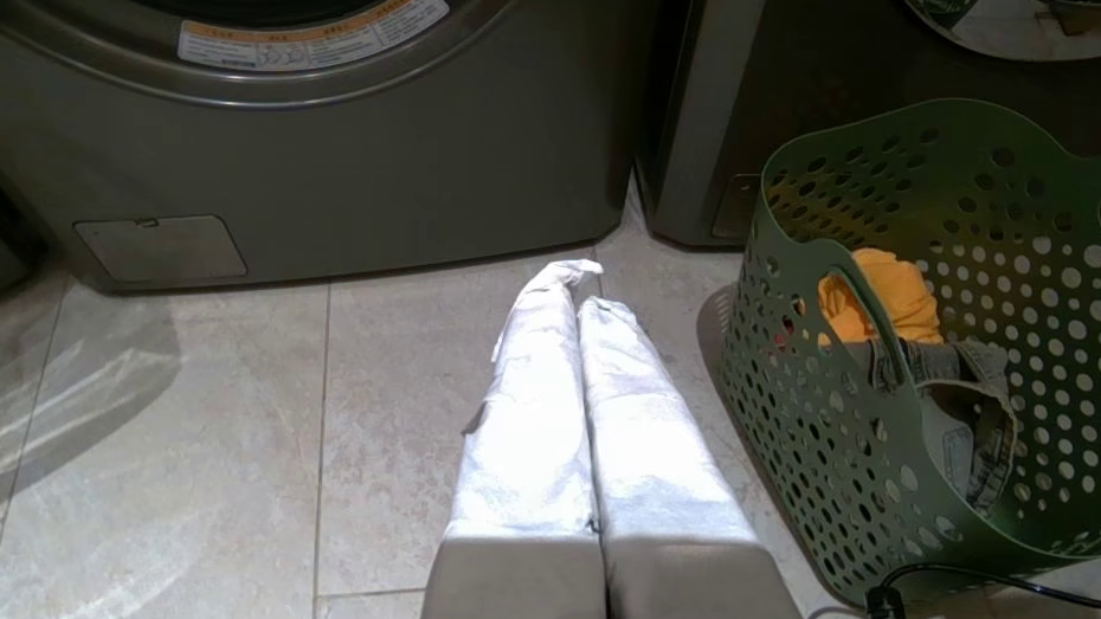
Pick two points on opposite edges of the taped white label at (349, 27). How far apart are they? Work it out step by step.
Real size ≈ 24.1 cm
Edge pixels: (180, 56), (448, 11)
Size in the image = √((448 − 180)² + (56 − 11)²) = 272 px
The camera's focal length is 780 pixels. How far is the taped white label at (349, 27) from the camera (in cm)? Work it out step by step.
Depth = focal length × real size / size in the image = 780 × 24.1 / 272 = 69.1 cm
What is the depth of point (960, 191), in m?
0.742
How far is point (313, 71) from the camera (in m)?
0.711
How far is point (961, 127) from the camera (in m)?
0.701
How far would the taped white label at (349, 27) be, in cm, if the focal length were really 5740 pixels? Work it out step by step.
Depth = focal length × real size / size in the image = 5740 × 24.1 / 272 = 508.6 cm
